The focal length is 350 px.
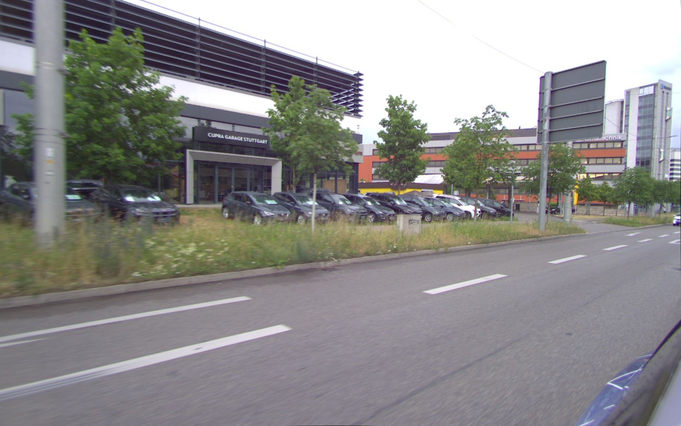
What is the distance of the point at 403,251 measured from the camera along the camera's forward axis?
11079 mm

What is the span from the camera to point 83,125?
13729 mm

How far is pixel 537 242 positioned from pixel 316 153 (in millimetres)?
11564

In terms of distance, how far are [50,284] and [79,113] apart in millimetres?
9899

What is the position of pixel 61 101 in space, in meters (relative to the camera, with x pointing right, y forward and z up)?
(-5.43, 6.96, 2.04)

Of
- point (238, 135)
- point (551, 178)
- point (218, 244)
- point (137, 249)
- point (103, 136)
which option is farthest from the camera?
point (238, 135)

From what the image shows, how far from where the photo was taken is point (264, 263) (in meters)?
8.11

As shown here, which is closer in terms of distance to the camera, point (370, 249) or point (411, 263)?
point (411, 263)

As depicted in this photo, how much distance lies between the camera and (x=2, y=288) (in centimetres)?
539

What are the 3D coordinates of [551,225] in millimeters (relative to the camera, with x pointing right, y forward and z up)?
(13188, 21533, -987)

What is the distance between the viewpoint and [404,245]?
459 inches

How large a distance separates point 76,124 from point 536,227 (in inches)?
904

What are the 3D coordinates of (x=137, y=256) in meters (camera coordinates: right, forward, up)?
(-3.99, 7.09, -0.92)

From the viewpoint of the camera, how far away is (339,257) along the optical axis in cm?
944

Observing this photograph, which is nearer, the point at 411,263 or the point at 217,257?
the point at 217,257

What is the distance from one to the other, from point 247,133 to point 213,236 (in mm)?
20860

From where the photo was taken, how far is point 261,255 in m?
8.31

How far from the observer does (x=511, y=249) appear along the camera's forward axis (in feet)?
43.4

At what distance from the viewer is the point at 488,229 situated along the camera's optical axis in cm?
1658

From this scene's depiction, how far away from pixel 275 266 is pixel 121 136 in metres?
14.1

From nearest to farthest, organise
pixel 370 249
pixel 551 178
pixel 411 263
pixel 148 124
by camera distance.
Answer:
pixel 411 263
pixel 370 249
pixel 148 124
pixel 551 178

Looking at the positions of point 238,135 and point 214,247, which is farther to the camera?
point 238,135

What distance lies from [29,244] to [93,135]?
9053 millimetres
